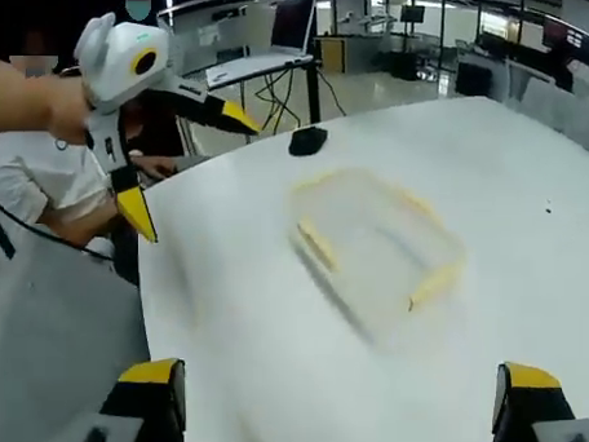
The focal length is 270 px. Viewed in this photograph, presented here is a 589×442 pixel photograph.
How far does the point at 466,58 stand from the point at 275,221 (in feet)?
13.380

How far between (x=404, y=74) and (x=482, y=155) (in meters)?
4.378

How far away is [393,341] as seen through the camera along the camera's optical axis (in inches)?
8.72

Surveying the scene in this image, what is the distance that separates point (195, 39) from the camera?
431.5cm

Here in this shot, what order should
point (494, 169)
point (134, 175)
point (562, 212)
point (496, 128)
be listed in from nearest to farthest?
point (134, 175) → point (562, 212) → point (494, 169) → point (496, 128)

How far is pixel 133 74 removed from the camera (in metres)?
0.182

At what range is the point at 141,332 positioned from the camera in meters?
0.277

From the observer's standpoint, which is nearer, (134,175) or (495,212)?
(134,175)

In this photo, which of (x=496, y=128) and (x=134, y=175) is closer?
(x=134, y=175)

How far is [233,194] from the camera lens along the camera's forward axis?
0.438 m

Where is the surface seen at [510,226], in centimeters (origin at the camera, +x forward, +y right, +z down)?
(30.0, 30.6, 0.6)

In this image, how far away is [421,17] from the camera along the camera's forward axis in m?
3.116

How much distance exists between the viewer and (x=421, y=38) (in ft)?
11.787

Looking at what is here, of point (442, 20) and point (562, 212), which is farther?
point (442, 20)

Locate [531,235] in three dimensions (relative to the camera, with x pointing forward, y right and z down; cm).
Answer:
(27.9, 33.4, 1.8)

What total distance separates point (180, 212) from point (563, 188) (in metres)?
0.735

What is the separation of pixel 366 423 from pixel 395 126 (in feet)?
1.936

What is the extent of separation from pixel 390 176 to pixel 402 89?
359.2 cm

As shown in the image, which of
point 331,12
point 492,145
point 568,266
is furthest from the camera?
point 331,12

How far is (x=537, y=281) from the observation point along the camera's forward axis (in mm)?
226

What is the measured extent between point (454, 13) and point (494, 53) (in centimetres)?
136.5

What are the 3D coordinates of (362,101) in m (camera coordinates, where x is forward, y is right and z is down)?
(2.889, 0.748, -1.403)

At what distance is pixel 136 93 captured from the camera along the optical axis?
21.0 cm
